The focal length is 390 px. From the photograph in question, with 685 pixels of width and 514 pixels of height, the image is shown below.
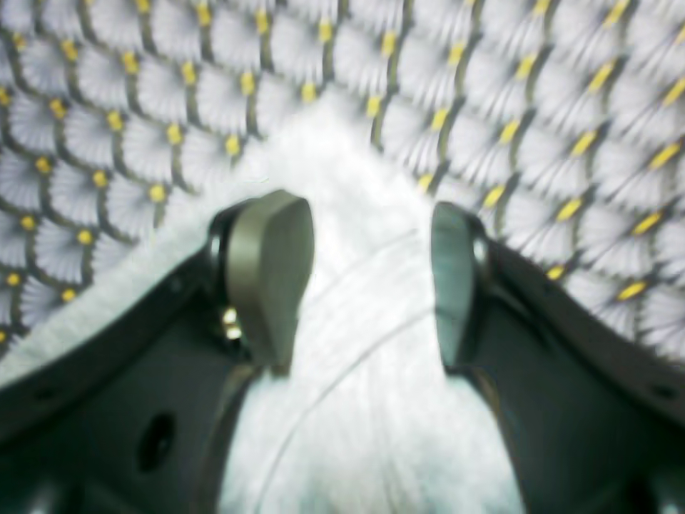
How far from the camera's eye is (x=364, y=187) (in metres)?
0.15

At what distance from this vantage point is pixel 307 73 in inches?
6.36

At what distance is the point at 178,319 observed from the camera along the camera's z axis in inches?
2.96

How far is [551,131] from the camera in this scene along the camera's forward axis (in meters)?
0.15

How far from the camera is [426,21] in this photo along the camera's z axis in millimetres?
154

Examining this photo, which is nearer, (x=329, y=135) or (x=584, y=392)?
(x=584, y=392)

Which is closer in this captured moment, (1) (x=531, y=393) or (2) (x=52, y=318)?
(1) (x=531, y=393)

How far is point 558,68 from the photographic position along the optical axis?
0.15m

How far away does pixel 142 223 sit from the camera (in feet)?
0.57

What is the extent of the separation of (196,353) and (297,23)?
142 millimetres

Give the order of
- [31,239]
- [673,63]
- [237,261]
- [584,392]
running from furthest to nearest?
[31,239] > [673,63] > [237,261] > [584,392]

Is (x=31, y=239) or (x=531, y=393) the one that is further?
(x=31, y=239)

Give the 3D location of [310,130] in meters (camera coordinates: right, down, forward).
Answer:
(-0.013, -0.052, 0.161)

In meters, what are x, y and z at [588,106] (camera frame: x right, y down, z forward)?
(0.094, -0.058, 0.144)

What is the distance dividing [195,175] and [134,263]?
4.5cm

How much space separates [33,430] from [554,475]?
80mm

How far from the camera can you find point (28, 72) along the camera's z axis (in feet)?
0.60

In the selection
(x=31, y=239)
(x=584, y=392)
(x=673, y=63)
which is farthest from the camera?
(x=31, y=239)

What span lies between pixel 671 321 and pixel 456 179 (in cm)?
9.6

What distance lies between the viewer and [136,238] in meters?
0.17

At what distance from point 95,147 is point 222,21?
78 millimetres

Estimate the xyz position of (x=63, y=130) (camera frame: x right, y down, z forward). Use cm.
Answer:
(-12.4, -5.6, 17.9)

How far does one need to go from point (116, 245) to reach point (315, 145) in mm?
97
